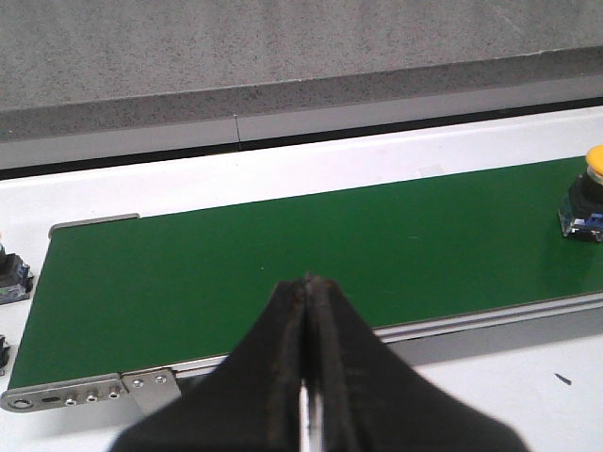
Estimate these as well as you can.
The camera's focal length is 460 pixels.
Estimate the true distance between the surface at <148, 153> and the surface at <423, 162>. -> 0.344 metres
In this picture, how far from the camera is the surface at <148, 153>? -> 0.586 metres
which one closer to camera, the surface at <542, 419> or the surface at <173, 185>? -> the surface at <542, 419>
